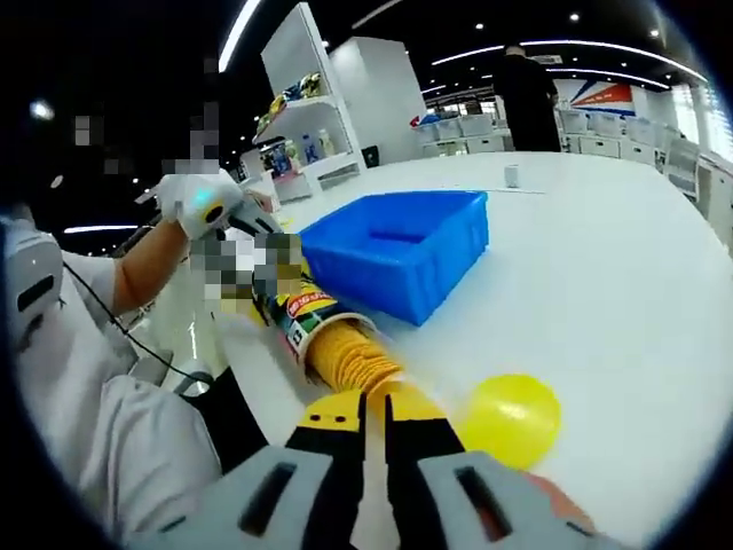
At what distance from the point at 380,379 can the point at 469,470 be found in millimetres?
78

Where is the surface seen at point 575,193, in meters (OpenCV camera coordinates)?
(0.400, -0.169, 0.346)

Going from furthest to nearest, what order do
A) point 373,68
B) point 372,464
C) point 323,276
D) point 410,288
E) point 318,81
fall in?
point 373,68 → point 318,81 → point 323,276 → point 410,288 → point 372,464

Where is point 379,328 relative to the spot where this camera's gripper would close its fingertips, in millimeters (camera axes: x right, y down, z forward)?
(-10, -4, 106)

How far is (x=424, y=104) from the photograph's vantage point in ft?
9.555

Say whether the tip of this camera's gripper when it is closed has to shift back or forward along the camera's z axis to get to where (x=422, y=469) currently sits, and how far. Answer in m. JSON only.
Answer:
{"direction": "back", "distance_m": 0.080}

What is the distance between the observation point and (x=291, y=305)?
0.612 feet

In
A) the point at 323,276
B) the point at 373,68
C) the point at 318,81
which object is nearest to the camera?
the point at 323,276

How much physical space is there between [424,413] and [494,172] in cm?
69.9

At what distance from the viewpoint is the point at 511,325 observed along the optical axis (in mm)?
180

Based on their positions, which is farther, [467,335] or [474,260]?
[474,260]

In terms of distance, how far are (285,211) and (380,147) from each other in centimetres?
208.7

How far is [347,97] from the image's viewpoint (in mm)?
2489

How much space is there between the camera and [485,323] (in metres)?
0.194

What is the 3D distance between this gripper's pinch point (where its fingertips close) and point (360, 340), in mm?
37

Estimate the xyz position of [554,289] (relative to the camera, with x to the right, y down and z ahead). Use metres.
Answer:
(0.173, 0.013, 0.191)

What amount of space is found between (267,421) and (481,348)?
0.194 meters

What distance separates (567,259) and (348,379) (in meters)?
0.262

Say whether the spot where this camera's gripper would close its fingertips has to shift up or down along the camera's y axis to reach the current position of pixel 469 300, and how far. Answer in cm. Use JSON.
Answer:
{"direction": "up", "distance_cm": 3.1}

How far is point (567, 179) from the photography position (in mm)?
417

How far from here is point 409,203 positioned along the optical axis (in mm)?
340

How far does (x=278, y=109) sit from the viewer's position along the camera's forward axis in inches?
39.06

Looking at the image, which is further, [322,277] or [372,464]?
[322,277]

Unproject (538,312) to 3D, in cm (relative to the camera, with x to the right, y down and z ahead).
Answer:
(14.2, 3.2, 17.9)

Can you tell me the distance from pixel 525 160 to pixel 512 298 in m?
0.715

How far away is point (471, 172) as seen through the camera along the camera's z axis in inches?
25.91

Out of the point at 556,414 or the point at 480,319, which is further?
the point at 480,319
